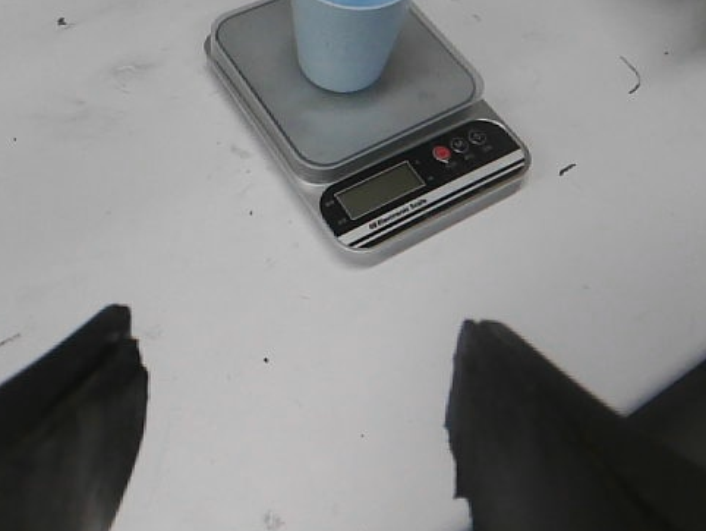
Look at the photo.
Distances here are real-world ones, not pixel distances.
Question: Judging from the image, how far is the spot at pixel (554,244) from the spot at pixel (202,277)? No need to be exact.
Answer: 22 cm

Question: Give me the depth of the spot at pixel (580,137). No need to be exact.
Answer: 50 cm

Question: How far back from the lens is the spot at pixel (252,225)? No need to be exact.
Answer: 44 cm

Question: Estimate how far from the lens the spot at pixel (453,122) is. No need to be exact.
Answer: 47 cm

